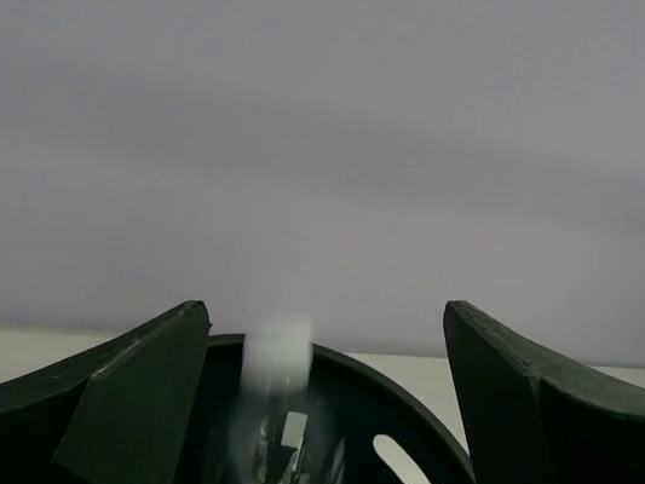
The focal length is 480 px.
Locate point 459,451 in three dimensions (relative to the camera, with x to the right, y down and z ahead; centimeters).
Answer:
(6.2, 9.5, 20.8)

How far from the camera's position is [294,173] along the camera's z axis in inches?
17.83

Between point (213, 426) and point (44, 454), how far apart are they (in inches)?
6.97

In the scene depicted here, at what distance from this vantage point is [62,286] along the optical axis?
0.50m

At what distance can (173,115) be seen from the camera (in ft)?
1.34

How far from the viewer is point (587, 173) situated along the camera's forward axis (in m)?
0.49

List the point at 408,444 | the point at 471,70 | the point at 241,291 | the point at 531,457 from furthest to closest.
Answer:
1. the point at 241,291
2. the point at 471,70
3. the point at 408,444
4. the point at 531,457

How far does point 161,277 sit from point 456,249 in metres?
0.32

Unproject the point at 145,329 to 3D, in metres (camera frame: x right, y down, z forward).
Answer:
(-0.043, 0.022, 0.117)

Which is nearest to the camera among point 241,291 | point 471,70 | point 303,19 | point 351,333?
point 303,19

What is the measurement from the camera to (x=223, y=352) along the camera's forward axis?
0.23 meters

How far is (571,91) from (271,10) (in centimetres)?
28.1

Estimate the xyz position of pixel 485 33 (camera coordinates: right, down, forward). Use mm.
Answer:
(137, -175, 395)

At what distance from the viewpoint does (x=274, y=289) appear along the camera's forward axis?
1.746 feet

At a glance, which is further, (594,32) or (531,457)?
(594,32)

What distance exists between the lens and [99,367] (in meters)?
0.09

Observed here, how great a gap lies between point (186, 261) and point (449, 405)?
34.5 centimetres

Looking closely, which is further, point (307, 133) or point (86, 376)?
point (307, 133)

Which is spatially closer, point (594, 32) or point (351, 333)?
point (594, 32)

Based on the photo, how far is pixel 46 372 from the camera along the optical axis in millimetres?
92

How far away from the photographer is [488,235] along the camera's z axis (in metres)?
0.52

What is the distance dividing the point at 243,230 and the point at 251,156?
8.1 cm

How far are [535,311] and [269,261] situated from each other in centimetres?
35.3
